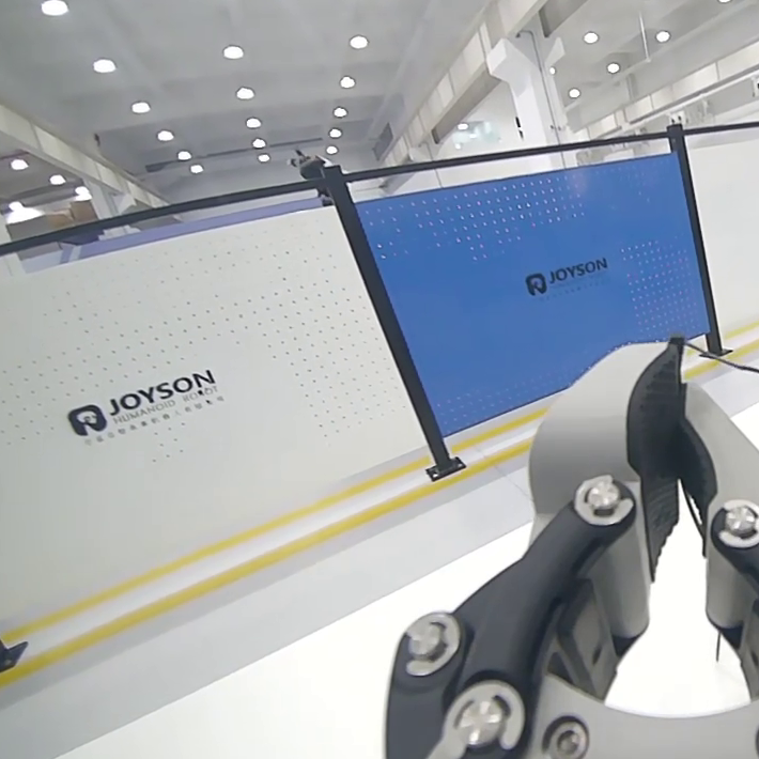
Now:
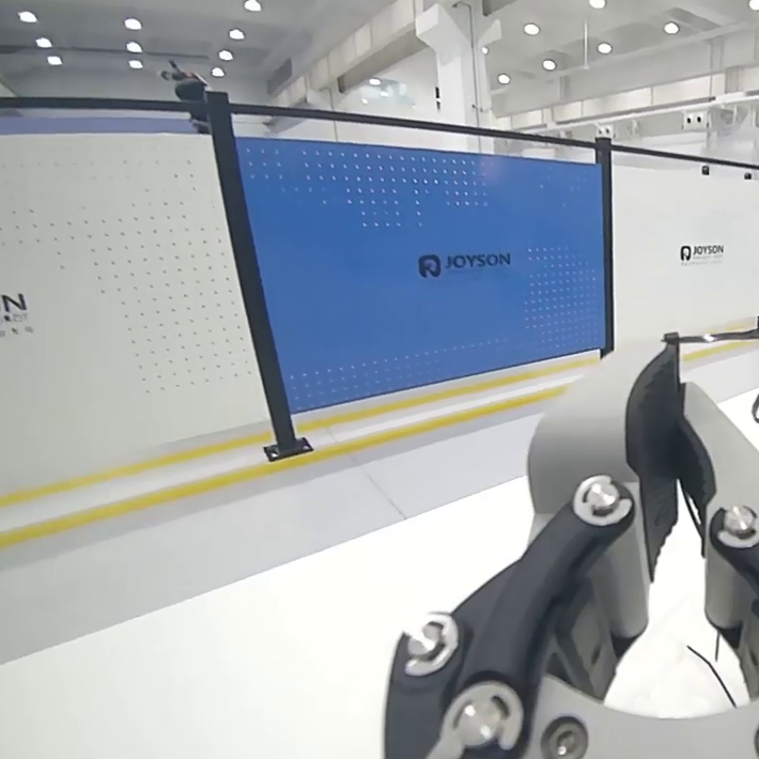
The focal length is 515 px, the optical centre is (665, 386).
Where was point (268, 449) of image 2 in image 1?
[430, 471]
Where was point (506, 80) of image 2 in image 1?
[576, 94]
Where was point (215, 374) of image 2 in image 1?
[375, 413]
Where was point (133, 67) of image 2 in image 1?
[262, 161]
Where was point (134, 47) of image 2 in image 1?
[259, 143]
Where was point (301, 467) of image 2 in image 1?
[459, 483]
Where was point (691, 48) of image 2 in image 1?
[749, 11]
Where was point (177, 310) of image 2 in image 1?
[337, 363]
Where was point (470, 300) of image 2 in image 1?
[576, 309]
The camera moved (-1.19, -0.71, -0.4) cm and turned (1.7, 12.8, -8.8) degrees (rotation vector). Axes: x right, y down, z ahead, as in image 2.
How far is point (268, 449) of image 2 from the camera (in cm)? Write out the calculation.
In image 1: (430, 471)
Lens distortion: too large to triangulate
Estimated depth ≈ 178.5 cm
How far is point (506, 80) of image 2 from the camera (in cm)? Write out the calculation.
In image 1: (576, 94)
Lens distortion: too large to triangulate
Estimated depth ≈ 573.0 cm
